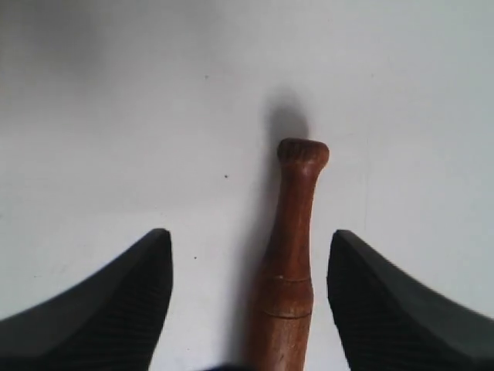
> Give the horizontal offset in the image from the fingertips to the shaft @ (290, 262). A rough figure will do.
0.02 m right.
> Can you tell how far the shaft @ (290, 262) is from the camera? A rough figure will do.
0.17 m.
